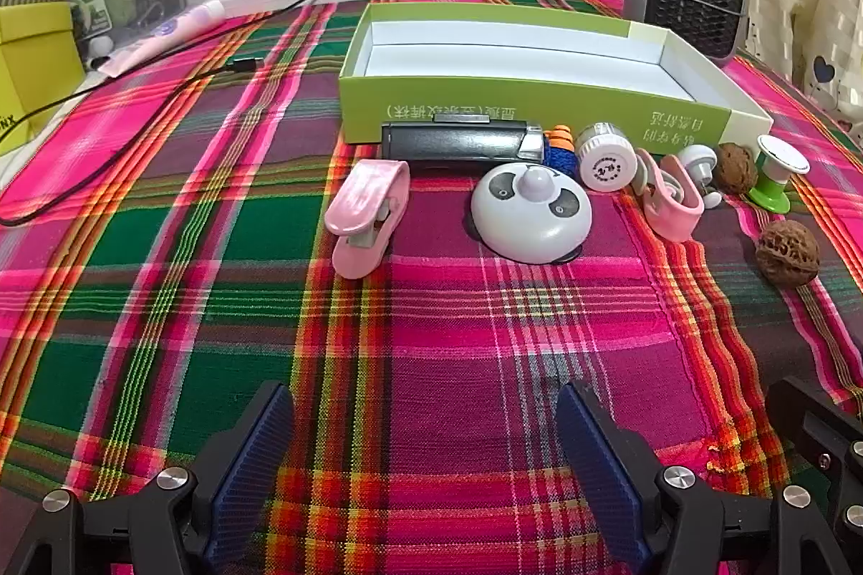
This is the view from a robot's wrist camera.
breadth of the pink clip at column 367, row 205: 2.4 cm
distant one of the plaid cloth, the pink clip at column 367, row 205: The pink clip
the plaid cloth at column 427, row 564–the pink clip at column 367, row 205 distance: 10.7 cm
